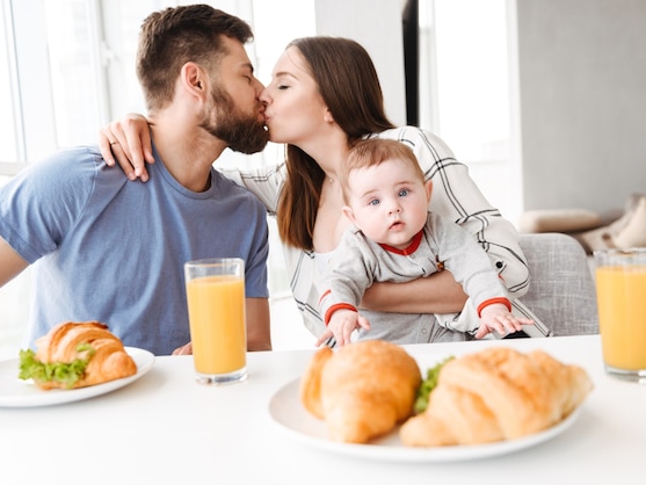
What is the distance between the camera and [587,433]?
0.73 m

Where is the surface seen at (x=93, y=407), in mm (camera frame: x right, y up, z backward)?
(-318, -229, -910)

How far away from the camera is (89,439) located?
31.4 inches

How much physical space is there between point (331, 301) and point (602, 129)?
5377mm

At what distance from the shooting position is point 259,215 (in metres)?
2.00

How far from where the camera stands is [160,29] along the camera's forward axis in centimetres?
197

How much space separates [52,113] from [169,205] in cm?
192

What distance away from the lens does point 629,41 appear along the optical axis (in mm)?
5887

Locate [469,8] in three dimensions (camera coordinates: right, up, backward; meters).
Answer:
(1.35, 2.17, -6.13)

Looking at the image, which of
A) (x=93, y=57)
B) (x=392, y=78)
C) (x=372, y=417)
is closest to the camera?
(x=372, y=417)

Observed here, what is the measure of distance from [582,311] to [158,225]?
1202 millimetres

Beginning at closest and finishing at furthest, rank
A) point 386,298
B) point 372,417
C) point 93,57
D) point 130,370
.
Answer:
point 372,417
point 130,370
point 386,298
point 93,57

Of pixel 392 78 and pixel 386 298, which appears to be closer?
pixel 386 298

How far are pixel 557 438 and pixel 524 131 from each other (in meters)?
5.81

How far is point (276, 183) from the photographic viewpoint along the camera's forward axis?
223 cm

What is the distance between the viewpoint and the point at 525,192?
20.5 feet

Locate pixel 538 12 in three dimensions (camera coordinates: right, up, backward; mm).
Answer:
(1923, 2053, -5909)

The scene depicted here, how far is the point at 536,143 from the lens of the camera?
6164 millimetres

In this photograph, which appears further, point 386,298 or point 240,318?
point 386,298

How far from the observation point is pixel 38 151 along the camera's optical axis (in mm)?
3372

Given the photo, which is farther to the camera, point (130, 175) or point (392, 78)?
point (392, 78)

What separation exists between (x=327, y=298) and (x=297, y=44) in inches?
38.6

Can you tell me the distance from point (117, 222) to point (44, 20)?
206 centimetres
